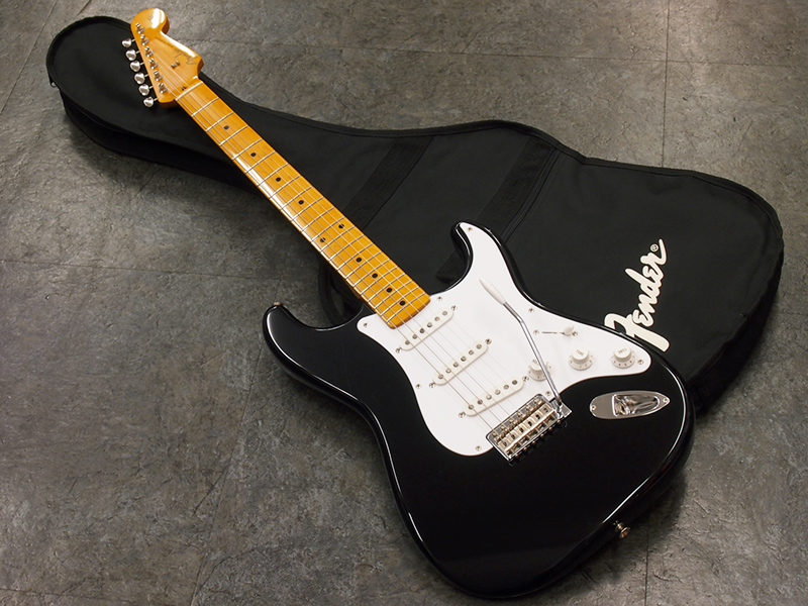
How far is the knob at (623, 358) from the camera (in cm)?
150.0
